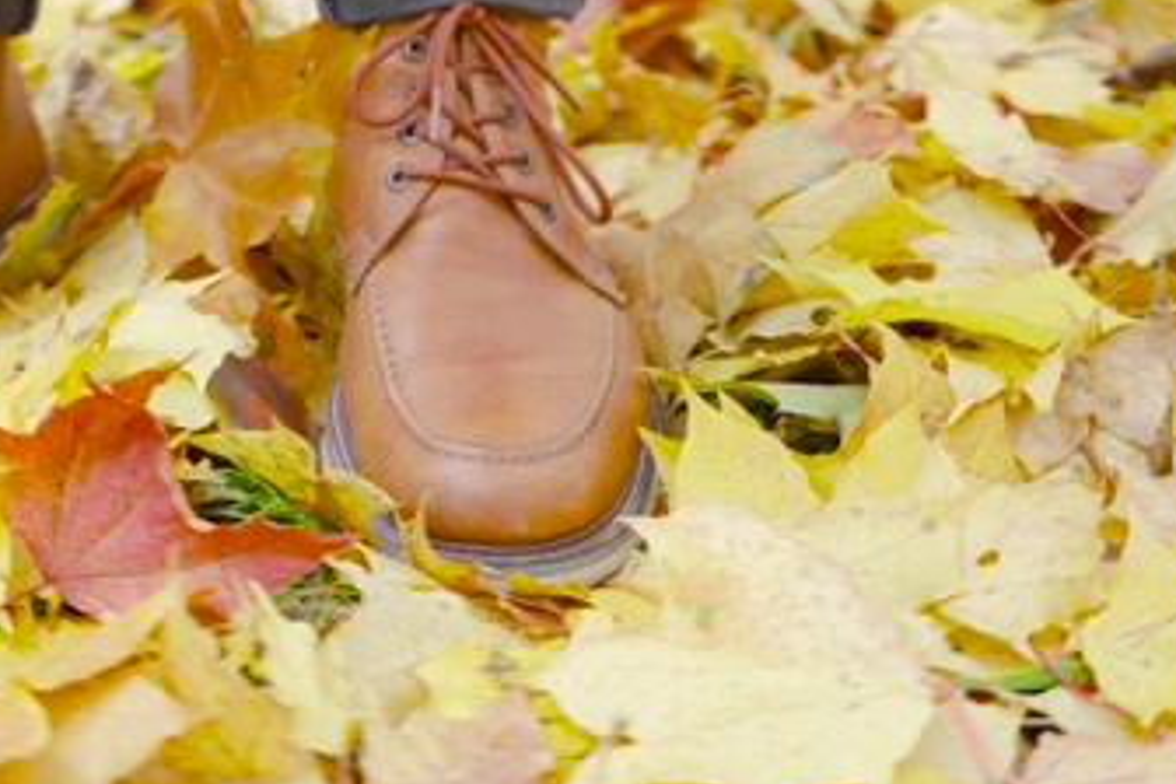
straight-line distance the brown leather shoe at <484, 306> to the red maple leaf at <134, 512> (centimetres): 16.0
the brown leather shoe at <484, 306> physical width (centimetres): 9.8
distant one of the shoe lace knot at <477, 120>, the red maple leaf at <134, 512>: shoe lace knot
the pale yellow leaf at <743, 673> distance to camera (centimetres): 58.5
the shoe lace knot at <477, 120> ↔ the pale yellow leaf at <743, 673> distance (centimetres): 27.7
